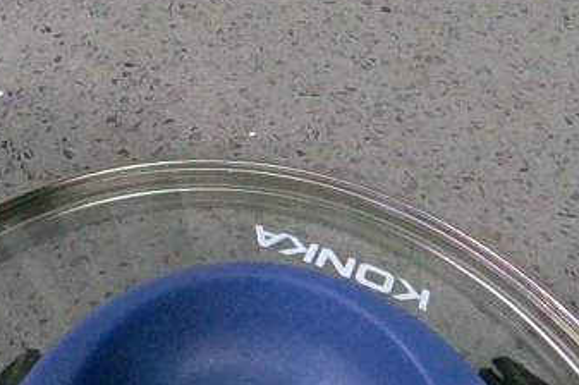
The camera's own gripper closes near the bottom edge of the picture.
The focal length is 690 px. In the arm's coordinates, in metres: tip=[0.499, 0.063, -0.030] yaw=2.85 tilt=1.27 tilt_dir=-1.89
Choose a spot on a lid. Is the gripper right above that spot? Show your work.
Lid: pixel (14, 275)
Going straight down, the gripper lands at: (254, 378)
Offset right in the picture ≈ -0.044 m
Offset up in the picture ≈ 0.035 m
Picture right, in the arm's axes = (cos(yaw), sin(yaw)) = (cos(2.85), sin(2.85)) = (-0.958, 0.287)
Picture up, in the arm's axes = (-sin(yaw), cos(yaw)) = (-0.287, -0.958)
Move = offset right × picture right + offset up × picture up = -0.044 × (-0.958, 0.287) + 0.035 × (-0.287, -0.958) = (0.032, -0.046) m
Target = tip + move = (0.499, 0.063) + (0.032, -0.046) = (0.531, 0.017) m
Length of the move = √(0.032² + (-0.046)²) = 0.056 m
Lined up (within 0.02 m)? 0.056 ≥ 0.02, so no
